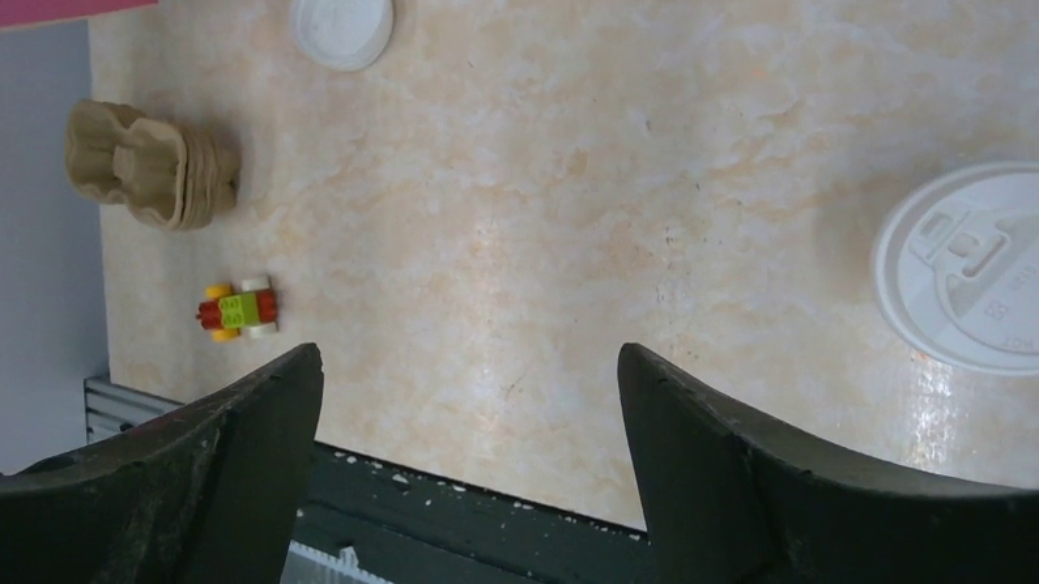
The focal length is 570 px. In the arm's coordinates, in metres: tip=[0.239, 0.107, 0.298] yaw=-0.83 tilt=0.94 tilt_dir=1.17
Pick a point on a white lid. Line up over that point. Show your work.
White lid: at (956, 247)
Spot straight below the gripper: (675, 287)
Error right in the image: about 0.133 m
Error up in the image: about 0.029 m
Image right, in the arm's axes = (cos(yaw), sin(yaw)) = (cos(-0.83), sin(-0.83)) = (0.675, -0.738)
Image up, in the arm's axes = (-sin(yaw), cos(yaw)) = (0.738, 0.675)
Move = error right * image right + error up * image up = 0.133 * (0.675, -0.738) + 0.029 * (0.738, 0.675) = (0.111, -0.079) m
Target = tip + move = (0.239, 0.107) + (0.111, -0.079) = (0.350, 0.028) m
Length of the move = sqrt(0.111^2 + (-0.079)^2) = 0.136 m
Lined up already (within 0.02 m)? 0.136 >= 0.02, so no
